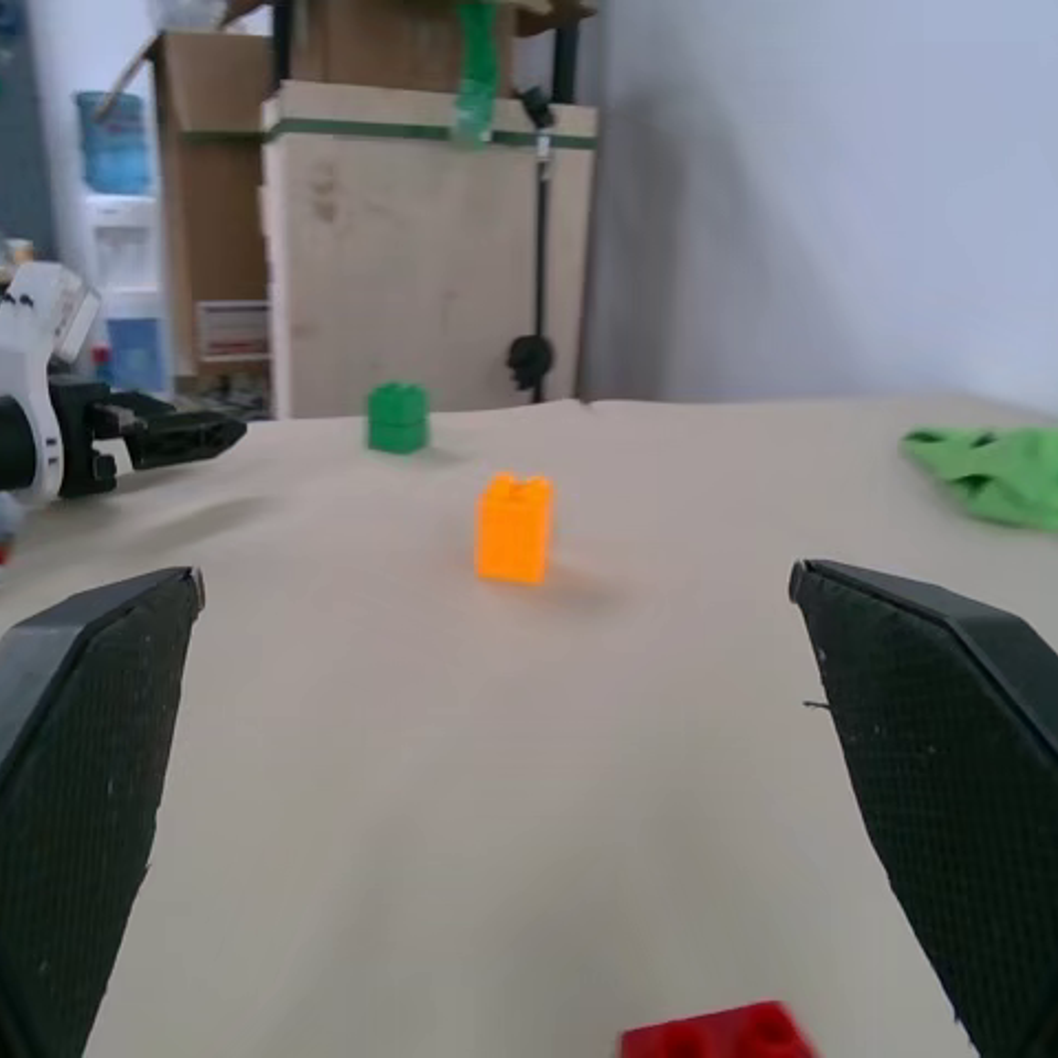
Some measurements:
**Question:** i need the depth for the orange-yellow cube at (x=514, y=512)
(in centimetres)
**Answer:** 39.6 centimetres

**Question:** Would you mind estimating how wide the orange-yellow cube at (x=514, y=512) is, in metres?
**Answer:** 0.032 metres

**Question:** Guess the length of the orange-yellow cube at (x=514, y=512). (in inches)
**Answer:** 1.8 inches

